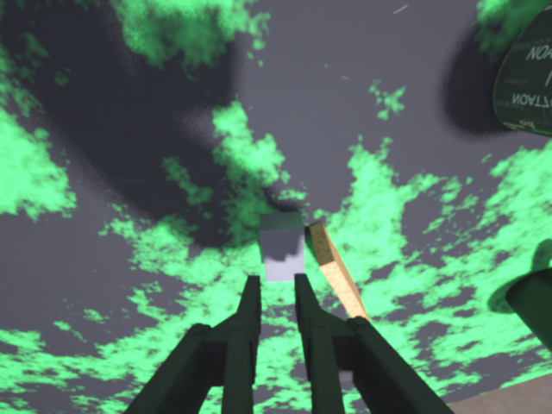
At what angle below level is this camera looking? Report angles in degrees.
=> about 58 degrees
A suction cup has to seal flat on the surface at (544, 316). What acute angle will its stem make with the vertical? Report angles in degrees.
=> about 85 degrees
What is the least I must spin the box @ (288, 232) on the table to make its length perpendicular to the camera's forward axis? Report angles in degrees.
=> about 86 degrees
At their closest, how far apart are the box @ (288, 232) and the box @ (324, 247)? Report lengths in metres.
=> about 0.007 meters
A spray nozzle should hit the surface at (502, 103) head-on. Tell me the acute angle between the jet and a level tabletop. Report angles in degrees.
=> about 0 degrees
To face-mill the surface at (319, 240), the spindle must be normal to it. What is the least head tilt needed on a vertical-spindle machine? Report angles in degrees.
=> about 90 degrees
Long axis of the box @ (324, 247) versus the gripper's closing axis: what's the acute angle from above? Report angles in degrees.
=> about 63 degrees
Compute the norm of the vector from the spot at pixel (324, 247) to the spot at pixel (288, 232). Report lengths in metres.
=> about 0.026 meters
